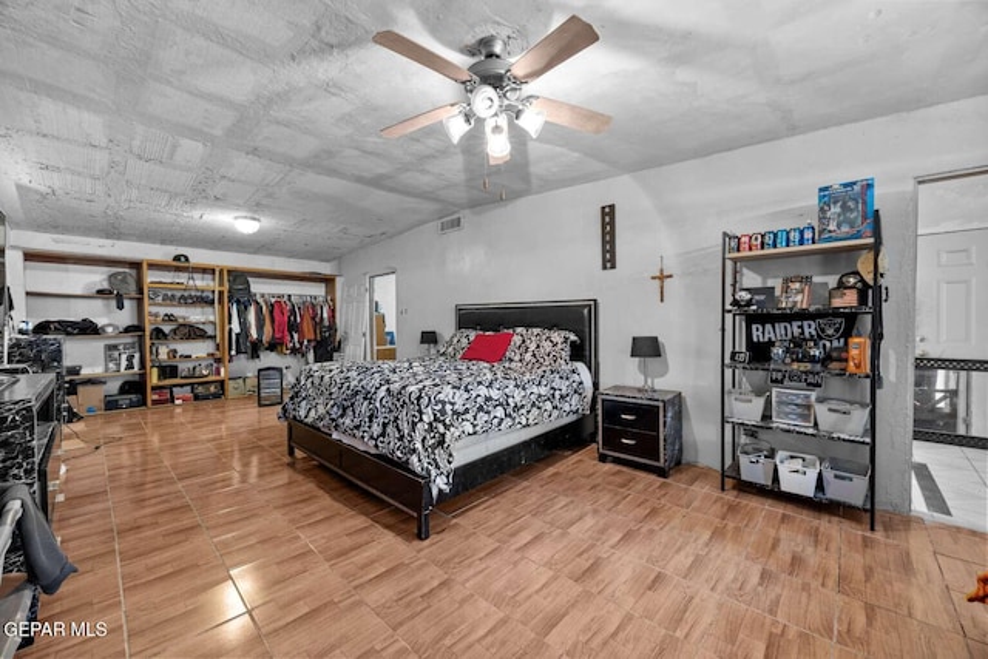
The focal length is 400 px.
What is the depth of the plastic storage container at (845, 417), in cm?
245.9
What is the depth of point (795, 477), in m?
2.547
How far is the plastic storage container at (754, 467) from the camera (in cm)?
270.5
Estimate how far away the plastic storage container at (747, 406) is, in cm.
275.8
